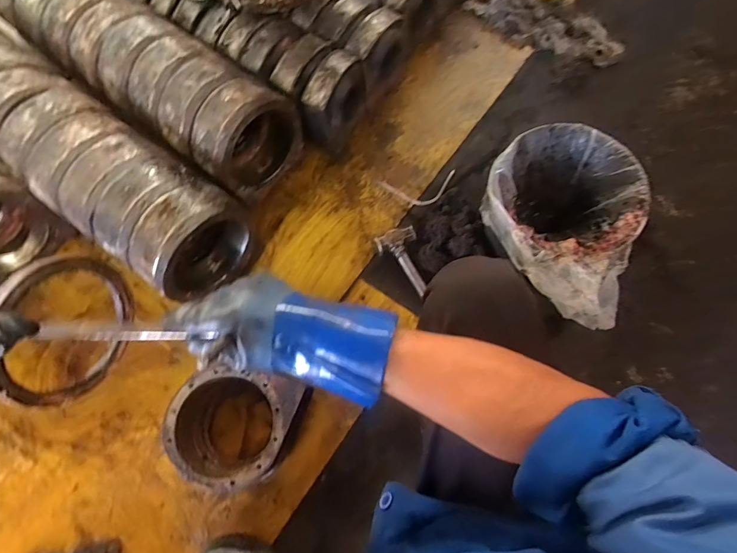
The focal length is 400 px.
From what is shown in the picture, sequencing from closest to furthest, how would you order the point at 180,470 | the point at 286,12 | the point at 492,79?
the point at 180,470
the point at 286,12
the point at 492,79

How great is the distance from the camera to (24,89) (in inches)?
32.06

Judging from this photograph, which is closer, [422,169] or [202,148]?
[202,148]

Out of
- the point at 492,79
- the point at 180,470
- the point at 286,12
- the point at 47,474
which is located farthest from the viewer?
the point at 492,79

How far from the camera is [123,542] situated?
2.533 feet

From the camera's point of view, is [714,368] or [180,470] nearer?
[180,470]

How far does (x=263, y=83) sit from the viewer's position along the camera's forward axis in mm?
909

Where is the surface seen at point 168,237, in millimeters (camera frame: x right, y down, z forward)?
(-352, -69, 722)

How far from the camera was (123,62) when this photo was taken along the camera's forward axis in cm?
84.7

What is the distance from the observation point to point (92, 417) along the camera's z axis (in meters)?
0.856

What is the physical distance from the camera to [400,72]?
107.6 centimetres

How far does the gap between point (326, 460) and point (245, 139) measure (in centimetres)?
74.3

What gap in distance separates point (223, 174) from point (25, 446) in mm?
686

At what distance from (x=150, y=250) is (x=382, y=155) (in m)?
0.579

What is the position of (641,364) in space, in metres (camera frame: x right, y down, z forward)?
(0.583, 0.188, 0.846)

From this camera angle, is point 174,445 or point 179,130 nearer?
point 174,445

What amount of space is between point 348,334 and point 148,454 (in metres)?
0.695

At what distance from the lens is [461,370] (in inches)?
14.03

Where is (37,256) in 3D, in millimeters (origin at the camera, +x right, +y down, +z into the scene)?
(-733, -45, 914)

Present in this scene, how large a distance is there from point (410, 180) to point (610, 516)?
823 mm

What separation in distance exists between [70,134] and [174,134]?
178mm

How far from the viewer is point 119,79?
33.84 inches

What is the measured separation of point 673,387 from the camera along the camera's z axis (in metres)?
0.840
